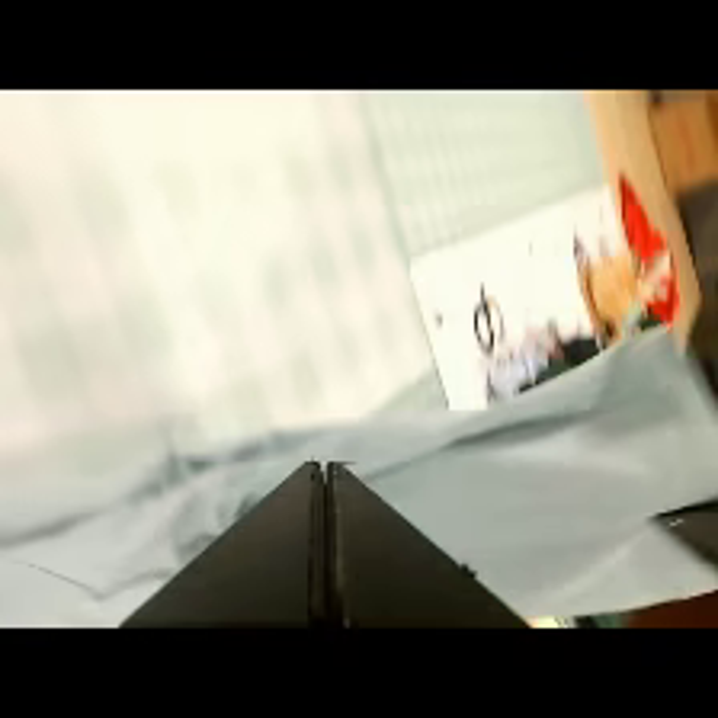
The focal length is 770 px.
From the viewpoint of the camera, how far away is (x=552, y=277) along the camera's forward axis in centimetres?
122.3

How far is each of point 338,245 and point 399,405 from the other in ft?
0.549

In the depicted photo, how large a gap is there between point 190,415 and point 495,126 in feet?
2.543

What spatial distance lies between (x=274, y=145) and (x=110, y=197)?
0.632ft

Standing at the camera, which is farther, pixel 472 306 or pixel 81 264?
pixel 472 306

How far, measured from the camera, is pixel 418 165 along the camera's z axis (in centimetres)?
87.1

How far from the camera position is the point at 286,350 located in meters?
0.615

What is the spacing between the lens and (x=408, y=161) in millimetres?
851

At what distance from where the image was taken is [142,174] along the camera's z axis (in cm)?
50.6

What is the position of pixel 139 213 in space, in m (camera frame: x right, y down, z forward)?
(-0.127, -0.103, 0.500)

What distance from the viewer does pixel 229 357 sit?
55.8 centimetres

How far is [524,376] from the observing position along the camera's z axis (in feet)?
3.408

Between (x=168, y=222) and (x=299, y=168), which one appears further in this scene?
(x=299, y=168)

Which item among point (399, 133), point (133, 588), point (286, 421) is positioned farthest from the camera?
point (399, 133)

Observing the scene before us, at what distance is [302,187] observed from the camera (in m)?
0.663

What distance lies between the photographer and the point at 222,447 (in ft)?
1.772

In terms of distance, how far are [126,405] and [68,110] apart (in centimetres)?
18.1

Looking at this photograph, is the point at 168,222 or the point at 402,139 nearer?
the point at 168,222

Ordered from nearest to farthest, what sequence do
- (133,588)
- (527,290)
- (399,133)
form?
(133,588) → (399,133) → (527,290)

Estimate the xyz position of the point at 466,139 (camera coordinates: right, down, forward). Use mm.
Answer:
(172, -304, 1006)

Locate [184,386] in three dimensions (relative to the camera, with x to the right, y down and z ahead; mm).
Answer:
(-101, 10, 517)

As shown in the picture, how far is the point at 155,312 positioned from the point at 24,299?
0.096 meters

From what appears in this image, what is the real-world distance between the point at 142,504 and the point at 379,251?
0.391 m
